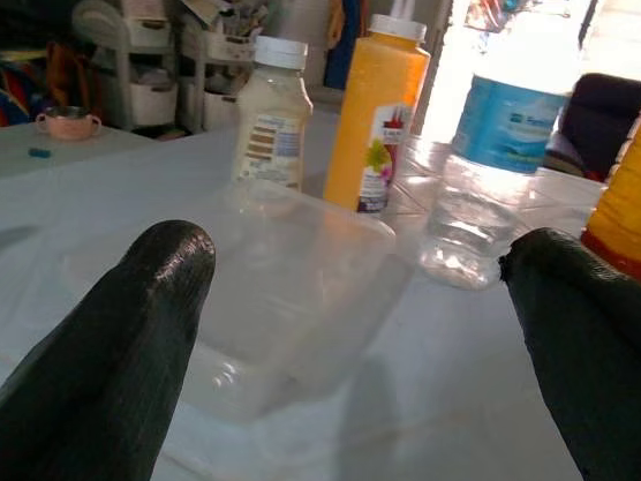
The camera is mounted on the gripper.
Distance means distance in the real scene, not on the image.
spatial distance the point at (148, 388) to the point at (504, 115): 0.272 meters
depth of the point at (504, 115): 0.283 meters
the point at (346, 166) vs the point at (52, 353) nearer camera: The point at (52, 353)
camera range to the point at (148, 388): 0.069 meters
